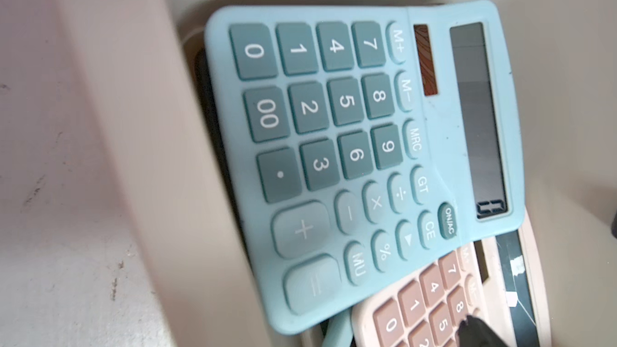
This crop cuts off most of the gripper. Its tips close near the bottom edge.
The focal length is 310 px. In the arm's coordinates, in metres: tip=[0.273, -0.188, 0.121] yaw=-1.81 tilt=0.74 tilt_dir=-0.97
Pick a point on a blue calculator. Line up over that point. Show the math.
Blue calculator: at (365, 101)
Going straight down, the gripper lands at: (321, 312)
Error right in the image ≈ 0.023 m
Error up in the image ≈ 0.076 m
Image right, in the arm's axes = (cos(yaw), sin(yaw)) = (cos(-1.81), sin(-1.81)) = (-0.237, -0.972)
Image up, in the arm's axes = (-sin(yaw), cos(yaw)) = (0.972, -0.237)
Move = error right * image right + error up * image up = 0.023 * (-0.237, -0.972) + 0.076 * (0.972, -0.237) = (0.068, -0.040) m
Goal = tip + move = (0.273, -0.188) + (0.068, -0.040) = (0.341, -0.228) m
Distance to move = sqrt(0.068^2 + (-0.040)^2) = 0.079 m
Lined up already (within 0.02 m)? 0.079 >= 0.02, so no
